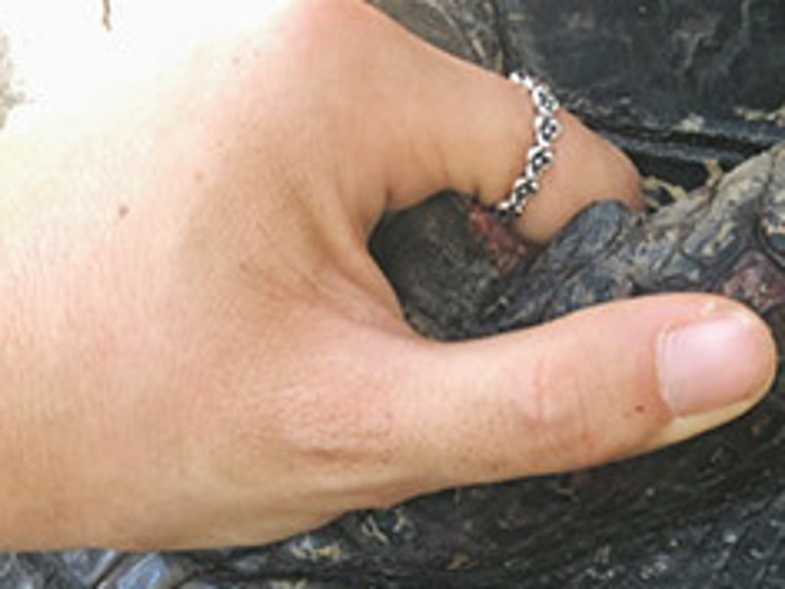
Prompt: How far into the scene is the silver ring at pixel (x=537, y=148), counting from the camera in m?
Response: The distance between the lens and the silver ring at pixel (x=537, y=148) is 0.461 meters.

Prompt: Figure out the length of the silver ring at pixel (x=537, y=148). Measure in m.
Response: Tip to tip, the silver ring at pixel (x=537, y=148) measures about 0.020 meters.

